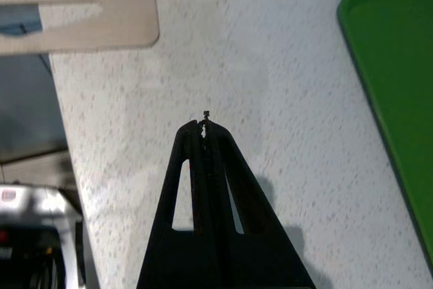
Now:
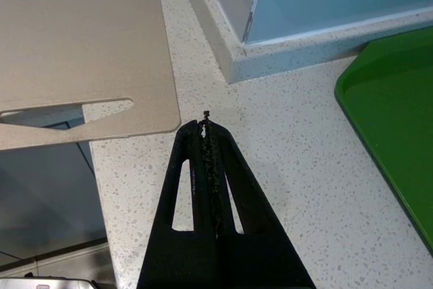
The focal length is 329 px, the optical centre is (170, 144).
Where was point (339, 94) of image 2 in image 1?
[342, 14]
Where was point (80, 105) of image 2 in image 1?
[35, 5]
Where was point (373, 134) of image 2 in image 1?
[370, 64]
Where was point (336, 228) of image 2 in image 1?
[316, 164]
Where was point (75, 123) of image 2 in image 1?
[31, 28]
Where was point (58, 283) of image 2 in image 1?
[25, 190]
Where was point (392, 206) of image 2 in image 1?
[374, 144]
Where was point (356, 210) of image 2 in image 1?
[339, 146]
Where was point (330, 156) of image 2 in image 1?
[321, 87]
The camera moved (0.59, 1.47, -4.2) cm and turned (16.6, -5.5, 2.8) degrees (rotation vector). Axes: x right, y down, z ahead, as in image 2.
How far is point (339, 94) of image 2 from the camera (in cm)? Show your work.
Match in image 1: (342, 14)
Lens distortion: small
With the camera's turn undone = (342, 14) rotated by (-16.6, 5.5, -2.8) degrees = (366, 103)
Shift in x = 366 - 339 = 27 px
Pixels from centre = 366 - 170 = 196 px
Depth = (focal length * move right - pixels from centre * move ahead) / shift = (329 * 0.59 - 196 * (-4.2)) / 27 = (194.11 - (-823.2)) / 27 = 1017.31 / 27 = 37.7 cm
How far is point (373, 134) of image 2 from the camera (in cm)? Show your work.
Match in image 1: (370, 64)
Lens distortion: small
With the camera's turn undone = (370, 64) rotated by (-16.6, 5.5, -2.8) degrees = (406, 148)
Shift in x = 406 - 373 = 33 px
Pixels from centre = 406 - 170 = 236 px
Depth = (focal length * move right - pixels from centre * move ahead) / shift = (329 * 0.59 - 236 * (-4.2)) / 33 = (194.11 - (-991.2)) / 33 = 1185.31 / 33 = 35.9 cm
